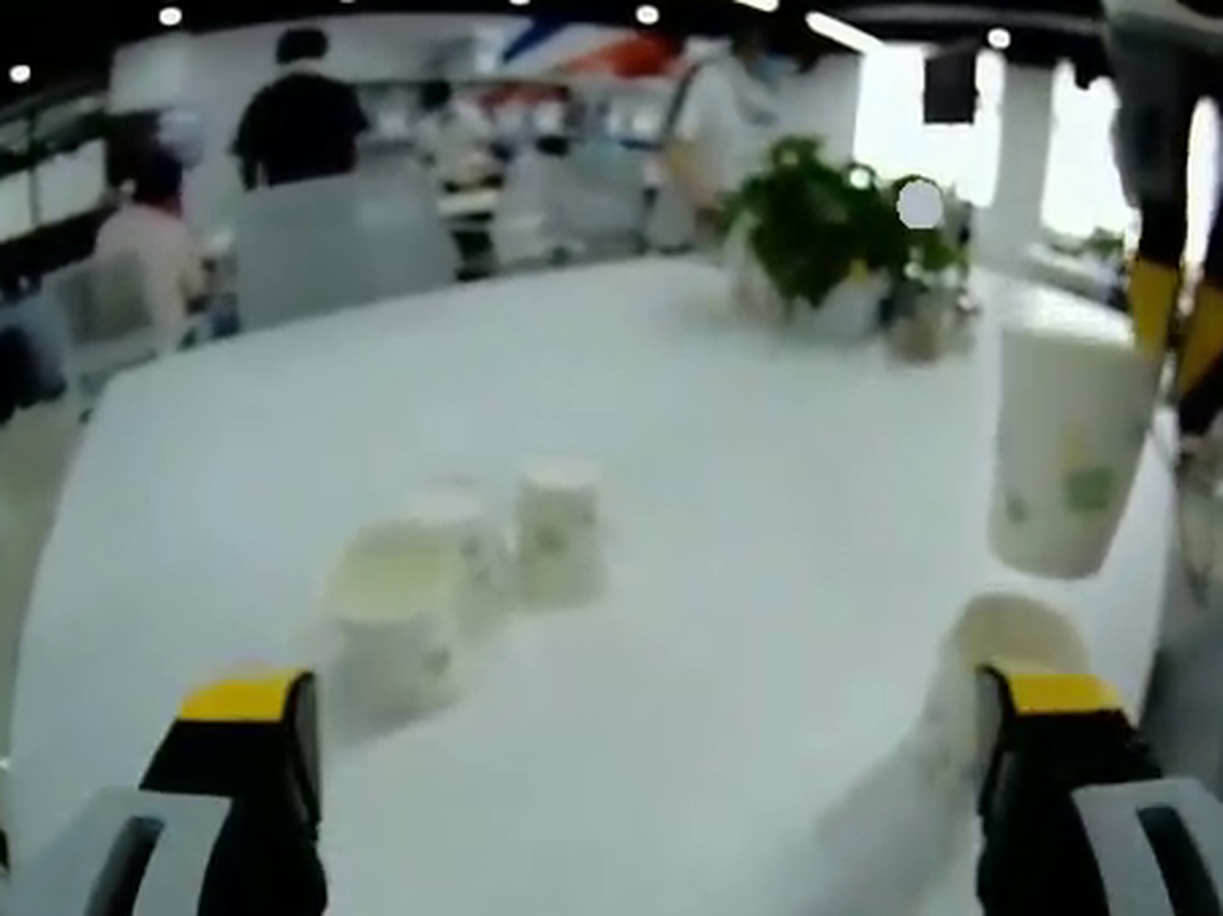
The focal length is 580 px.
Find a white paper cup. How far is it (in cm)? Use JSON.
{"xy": [558, 569], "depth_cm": 33.9}
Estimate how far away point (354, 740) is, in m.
0.244
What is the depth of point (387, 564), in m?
0.263
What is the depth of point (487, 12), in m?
4.048
